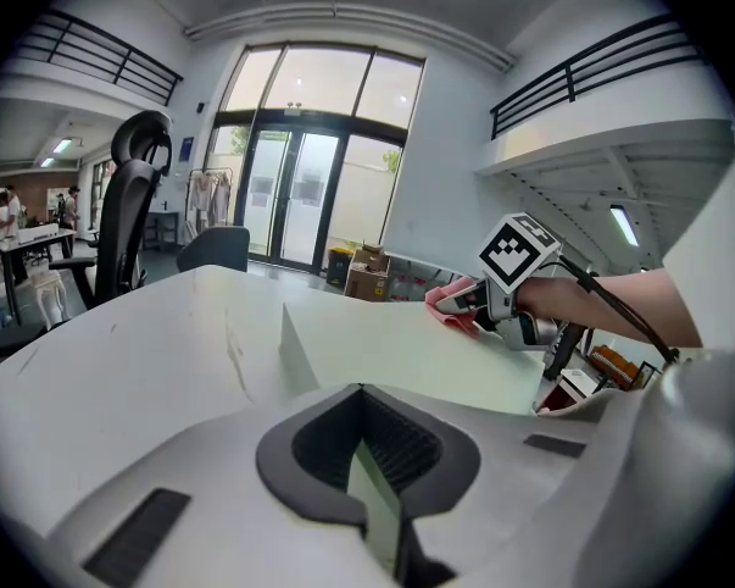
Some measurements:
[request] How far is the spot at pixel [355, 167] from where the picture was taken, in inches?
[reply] About 103.9 inches.
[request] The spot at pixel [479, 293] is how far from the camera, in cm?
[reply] 23.8 centimetres or so.
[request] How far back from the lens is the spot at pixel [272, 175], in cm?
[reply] The depth is 253.8 centimetres.
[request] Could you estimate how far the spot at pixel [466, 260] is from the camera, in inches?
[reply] That's 115.8 inches.
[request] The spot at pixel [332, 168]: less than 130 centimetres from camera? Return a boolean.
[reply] False
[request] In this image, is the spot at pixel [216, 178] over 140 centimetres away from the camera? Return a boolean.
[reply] True
